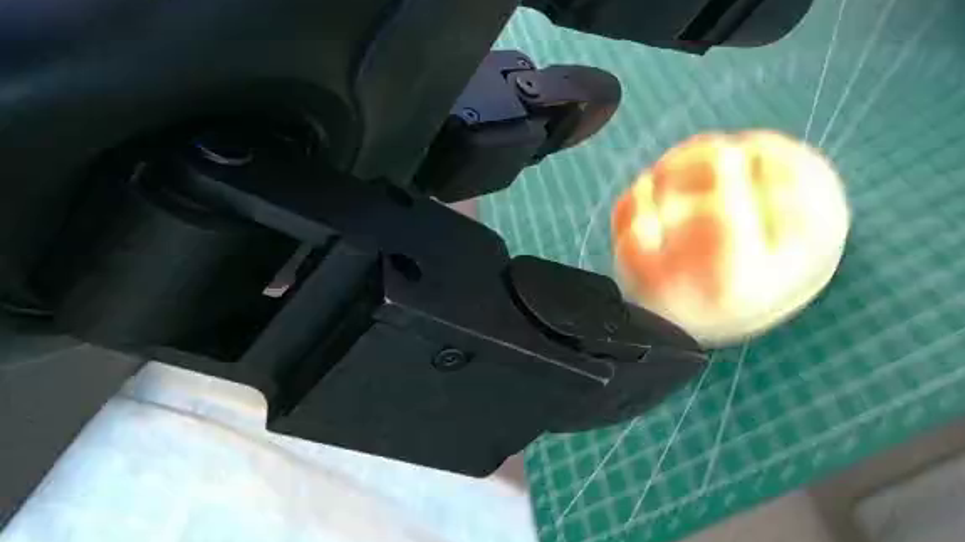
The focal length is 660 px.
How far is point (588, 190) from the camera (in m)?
0.313
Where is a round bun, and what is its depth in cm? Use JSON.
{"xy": [732, 235], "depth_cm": 20.4}
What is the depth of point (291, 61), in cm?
6.2
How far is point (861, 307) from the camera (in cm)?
21.0
